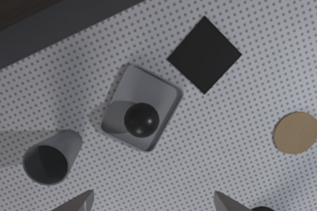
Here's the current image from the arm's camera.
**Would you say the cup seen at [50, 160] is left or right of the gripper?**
left

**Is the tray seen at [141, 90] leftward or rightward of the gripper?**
left

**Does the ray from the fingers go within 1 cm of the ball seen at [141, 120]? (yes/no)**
No.

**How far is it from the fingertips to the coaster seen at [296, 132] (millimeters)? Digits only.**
414

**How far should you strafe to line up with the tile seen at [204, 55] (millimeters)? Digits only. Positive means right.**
+92

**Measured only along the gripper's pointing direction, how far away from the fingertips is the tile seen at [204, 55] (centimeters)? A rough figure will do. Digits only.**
28

